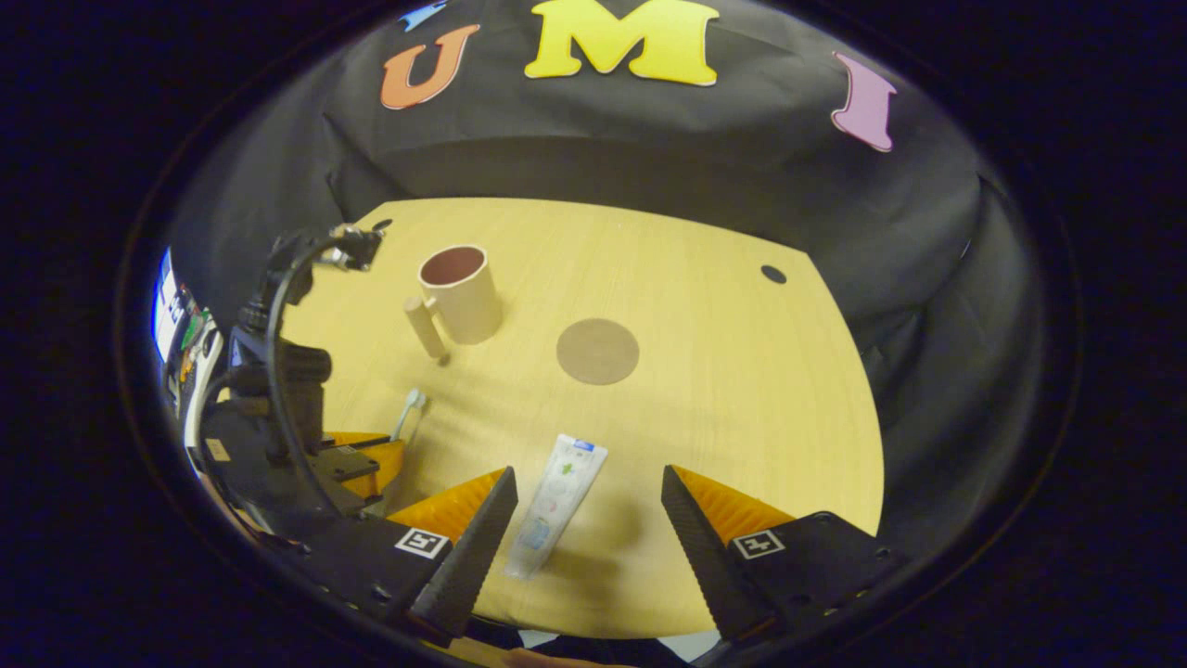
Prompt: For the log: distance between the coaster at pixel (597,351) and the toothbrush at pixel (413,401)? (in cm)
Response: 20.5

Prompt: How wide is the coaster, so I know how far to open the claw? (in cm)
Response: 9.1

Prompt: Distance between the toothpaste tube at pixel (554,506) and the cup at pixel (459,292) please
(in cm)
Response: 22.9

